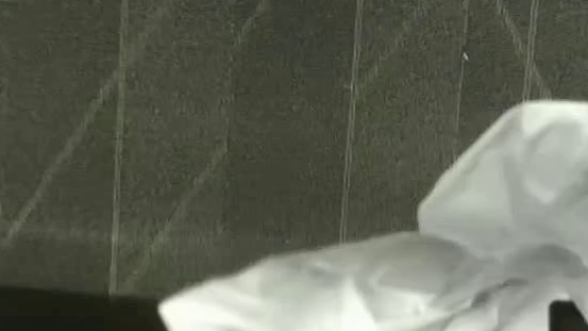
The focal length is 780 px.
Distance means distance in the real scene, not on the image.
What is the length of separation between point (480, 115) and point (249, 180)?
0.33m

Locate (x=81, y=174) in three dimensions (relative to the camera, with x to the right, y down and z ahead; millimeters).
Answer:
(-283, 15, 1148)

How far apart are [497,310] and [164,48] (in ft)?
3.29

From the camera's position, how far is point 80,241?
1148 millimetres

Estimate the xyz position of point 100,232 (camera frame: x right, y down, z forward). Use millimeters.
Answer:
(-260, 95, 1142)

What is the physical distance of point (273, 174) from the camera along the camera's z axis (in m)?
1.09

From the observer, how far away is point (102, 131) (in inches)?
44.96

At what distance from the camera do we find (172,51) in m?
1.12

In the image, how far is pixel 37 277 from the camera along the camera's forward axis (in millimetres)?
1161

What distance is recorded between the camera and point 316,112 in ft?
3.55

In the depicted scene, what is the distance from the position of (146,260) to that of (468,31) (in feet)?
1.77

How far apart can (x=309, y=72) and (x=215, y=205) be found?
223 mm

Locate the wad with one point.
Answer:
(550, 217)

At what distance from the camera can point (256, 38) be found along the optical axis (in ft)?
3.60

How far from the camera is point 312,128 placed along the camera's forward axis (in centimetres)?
108.2
